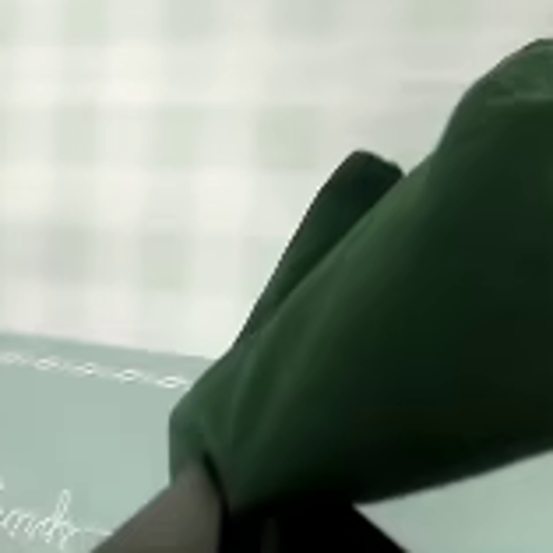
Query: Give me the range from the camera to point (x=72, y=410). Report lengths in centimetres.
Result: Roughly 58 cm.
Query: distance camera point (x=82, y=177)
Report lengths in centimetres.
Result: Roughly 56 cm.
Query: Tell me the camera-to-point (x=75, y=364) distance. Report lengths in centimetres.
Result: Roughly 58 cm.
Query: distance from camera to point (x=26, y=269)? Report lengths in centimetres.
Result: Roughly 59 cm.
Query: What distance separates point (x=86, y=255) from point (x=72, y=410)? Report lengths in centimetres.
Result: Roughly 12 cm.
